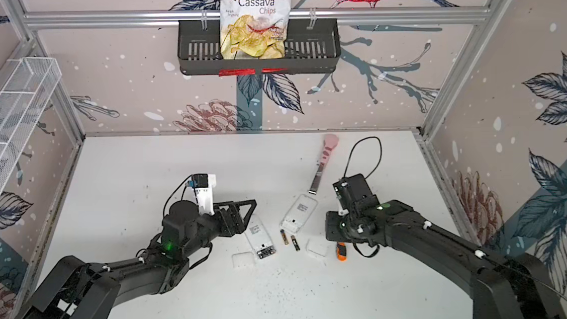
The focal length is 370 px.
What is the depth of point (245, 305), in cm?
87.2
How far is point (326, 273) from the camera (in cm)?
92.2
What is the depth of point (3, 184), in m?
0.716
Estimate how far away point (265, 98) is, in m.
1.186
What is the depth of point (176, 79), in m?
1.129
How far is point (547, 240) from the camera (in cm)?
79.1
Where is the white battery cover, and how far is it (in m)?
(245, 259), 0.939 m
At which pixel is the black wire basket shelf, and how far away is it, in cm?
(314, 46), 96.5 cm
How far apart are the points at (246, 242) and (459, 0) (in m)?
0.832
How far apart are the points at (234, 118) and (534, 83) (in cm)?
79.5
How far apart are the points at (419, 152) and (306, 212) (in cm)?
47.8
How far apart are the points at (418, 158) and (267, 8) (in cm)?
70.6
